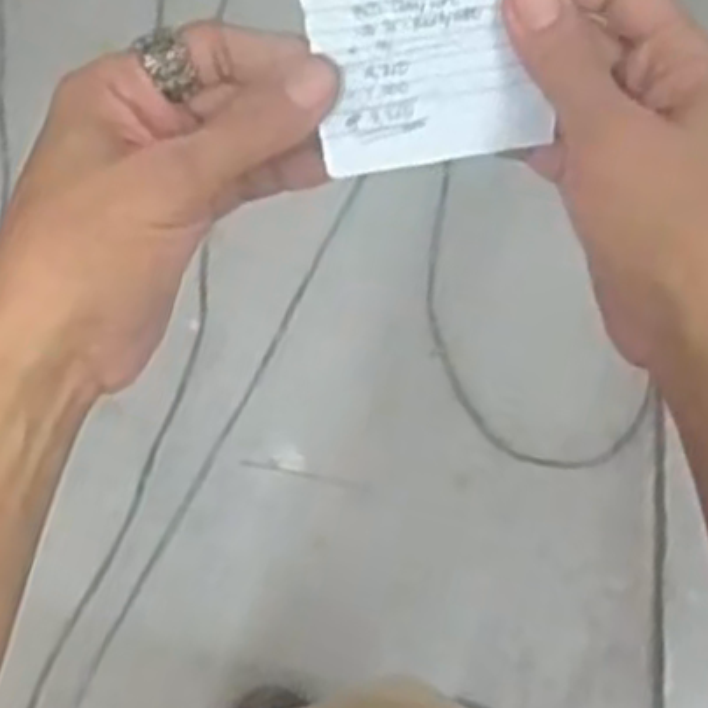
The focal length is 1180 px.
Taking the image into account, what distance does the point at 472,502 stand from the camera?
1548mm

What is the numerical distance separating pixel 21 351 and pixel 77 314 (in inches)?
0.77

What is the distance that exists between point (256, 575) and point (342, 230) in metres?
0.465

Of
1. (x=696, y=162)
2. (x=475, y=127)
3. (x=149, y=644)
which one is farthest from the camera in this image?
(x=149, y=644)

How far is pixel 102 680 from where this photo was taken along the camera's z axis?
149.3 centimetres

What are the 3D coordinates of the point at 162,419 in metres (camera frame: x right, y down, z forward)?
(-0.249, 0.085, 1.551)

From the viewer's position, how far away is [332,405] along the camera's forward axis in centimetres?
154.6

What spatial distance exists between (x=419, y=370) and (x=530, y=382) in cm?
14.5

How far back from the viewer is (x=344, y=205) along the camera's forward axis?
160.2 centimetres

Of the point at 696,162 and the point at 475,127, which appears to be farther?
the point at 475,127

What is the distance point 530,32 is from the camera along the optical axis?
1.196 feet

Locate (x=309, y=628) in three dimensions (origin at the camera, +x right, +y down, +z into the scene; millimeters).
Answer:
(-56, 343, 1516)

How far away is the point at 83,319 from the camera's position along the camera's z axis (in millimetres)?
352

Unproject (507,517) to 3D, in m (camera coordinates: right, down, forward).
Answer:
(0.198, 0.211, 1.542)

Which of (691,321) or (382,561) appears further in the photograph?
(382,561)

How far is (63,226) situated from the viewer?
342 millimetres

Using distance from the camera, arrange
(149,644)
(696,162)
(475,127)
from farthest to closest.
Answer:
(149,644)
(475,127)
(696,162)

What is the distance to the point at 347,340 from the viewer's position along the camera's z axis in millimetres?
1564

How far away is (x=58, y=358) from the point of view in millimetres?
355

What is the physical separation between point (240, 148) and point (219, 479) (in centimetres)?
120.5

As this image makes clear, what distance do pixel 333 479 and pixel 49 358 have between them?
1192 mm

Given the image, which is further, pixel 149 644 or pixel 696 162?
pixel 149 644

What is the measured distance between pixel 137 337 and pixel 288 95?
0.089 meters
